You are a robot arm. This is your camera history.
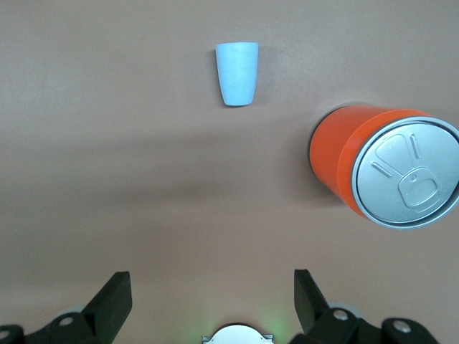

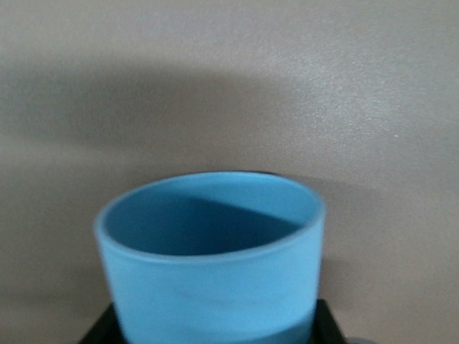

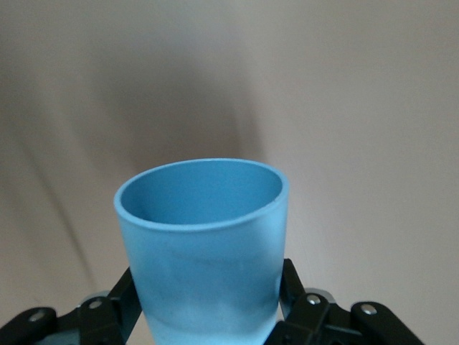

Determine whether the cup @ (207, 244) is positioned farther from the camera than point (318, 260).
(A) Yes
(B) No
(B) No
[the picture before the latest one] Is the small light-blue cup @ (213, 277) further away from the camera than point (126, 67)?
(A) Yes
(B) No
(B) No
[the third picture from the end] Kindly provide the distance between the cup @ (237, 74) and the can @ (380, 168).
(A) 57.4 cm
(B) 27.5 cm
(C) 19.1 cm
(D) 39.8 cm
(B) 27.5 cm
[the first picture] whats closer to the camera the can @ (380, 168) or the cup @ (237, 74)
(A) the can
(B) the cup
(A) the can
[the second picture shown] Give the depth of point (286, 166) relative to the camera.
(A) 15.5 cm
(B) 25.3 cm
(A) 15.5 cm
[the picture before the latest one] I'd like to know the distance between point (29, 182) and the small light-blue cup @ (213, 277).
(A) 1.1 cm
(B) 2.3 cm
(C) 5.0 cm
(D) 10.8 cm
(D) 10.8 cm
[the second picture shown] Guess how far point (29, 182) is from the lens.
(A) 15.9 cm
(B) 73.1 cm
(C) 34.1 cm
(A) 15.9 cm
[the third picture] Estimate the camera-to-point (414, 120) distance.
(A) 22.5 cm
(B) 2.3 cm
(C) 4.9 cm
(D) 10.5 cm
(A) 22.5 cm
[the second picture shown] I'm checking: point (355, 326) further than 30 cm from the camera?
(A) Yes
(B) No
(B) No
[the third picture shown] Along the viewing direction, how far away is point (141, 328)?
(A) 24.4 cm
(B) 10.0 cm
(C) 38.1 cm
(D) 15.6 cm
(A) 24.4 cm
